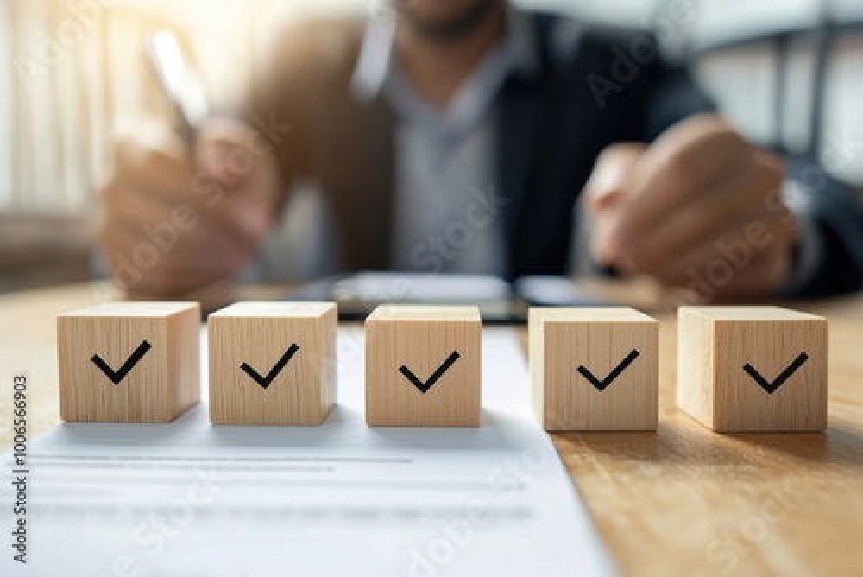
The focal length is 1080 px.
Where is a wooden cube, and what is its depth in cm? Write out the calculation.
Location: (753, 368)
Endpoints: (679, 351), (825, 384)
Size in pixels = sqrt((825 - 679)^2 + (384 - 351)^2) = 150 px
True size: about 3.9 cm
Depth = focal length * true size / size in pixels = 1080 * 3.9 / 150 = 28.1 cm
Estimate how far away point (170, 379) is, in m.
0.282
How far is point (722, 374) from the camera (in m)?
0.278
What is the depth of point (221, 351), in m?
0.283
